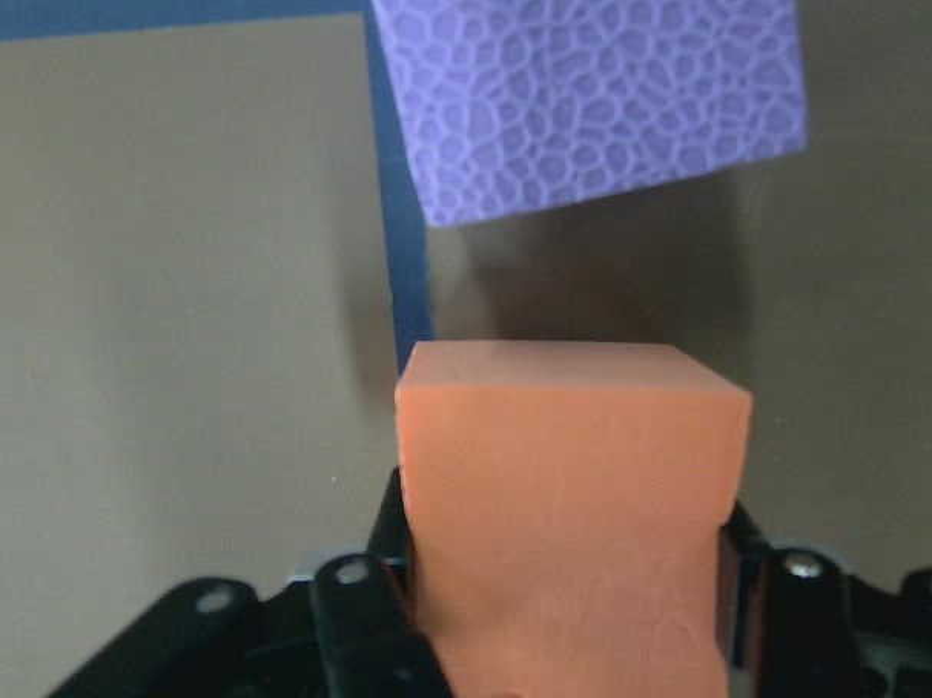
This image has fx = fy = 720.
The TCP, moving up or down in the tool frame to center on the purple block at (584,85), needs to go 83mm up.
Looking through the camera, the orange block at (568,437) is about 125mm away.
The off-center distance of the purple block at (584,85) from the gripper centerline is 1mm right.
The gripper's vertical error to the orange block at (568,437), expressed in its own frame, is 26mm up.
